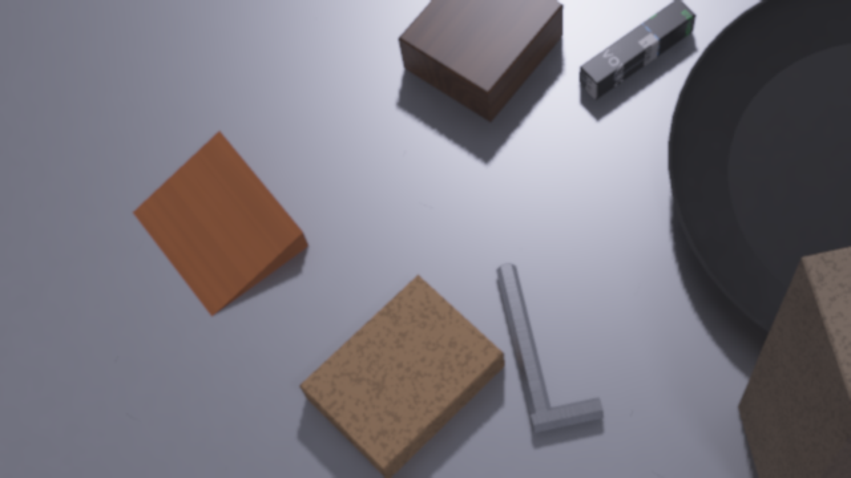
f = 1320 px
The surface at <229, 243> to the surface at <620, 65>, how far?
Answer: 213 millimetres
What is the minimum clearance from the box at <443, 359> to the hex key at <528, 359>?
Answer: 6 millimetres
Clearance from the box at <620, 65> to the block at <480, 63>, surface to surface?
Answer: 22 millimetres
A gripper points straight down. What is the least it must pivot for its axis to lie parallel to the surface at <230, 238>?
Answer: 74 deg
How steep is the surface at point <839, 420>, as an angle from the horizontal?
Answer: 90 deg
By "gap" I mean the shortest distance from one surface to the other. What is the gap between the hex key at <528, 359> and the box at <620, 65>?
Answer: 100 millimetres
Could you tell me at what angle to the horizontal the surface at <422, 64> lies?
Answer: 90 deg
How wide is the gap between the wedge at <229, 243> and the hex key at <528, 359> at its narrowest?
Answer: 93 millimetres
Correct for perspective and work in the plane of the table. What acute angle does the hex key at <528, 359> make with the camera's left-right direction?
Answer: 79 deg
